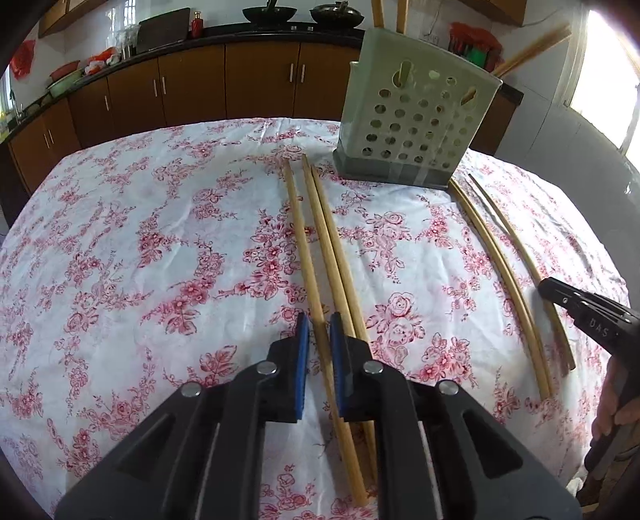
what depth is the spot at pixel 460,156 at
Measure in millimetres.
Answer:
Its depth is about 204 millimetres.
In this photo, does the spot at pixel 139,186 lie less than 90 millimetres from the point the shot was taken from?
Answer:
No
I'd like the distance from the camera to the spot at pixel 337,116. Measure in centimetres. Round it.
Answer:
The depth is 120 centimetres.
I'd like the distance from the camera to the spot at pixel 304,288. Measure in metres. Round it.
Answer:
Roughly 0.14 metres.
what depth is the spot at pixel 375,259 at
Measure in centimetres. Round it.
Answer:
The spot at pixel 375,259 sits about 16 centimetres away.
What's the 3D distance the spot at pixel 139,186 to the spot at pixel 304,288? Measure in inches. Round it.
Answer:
It comes to 7 inches.
